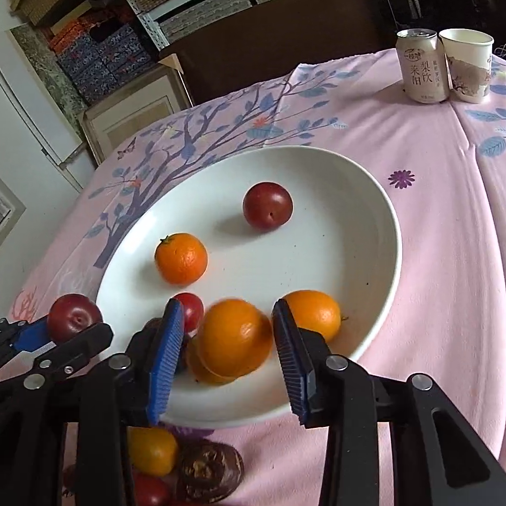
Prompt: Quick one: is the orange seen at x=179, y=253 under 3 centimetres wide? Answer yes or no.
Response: no

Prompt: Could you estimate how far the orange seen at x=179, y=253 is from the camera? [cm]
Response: 23.2 centimetres

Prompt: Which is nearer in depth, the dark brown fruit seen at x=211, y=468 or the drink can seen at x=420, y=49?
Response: the dark brown fruit

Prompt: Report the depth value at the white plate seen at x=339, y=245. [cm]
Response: 20.9 centimetres

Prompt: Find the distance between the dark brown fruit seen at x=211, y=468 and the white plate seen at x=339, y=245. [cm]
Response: 17.5 centimetres

